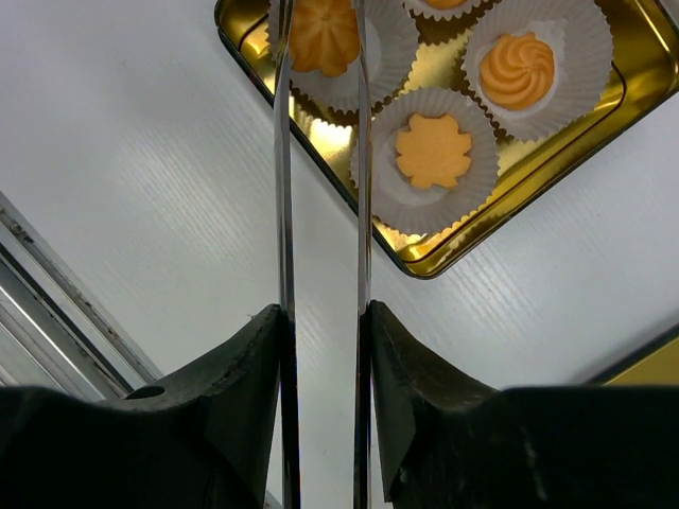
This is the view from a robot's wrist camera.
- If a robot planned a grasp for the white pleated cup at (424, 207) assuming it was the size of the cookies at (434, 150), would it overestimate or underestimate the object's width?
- Underestimate
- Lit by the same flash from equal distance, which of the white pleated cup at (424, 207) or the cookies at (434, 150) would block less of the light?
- The cookies
